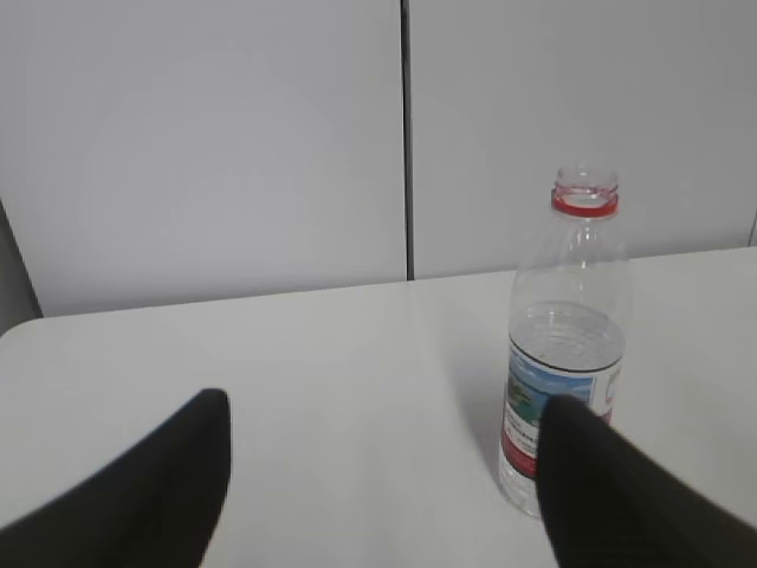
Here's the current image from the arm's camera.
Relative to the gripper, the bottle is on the right.
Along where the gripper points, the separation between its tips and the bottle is 16cm.
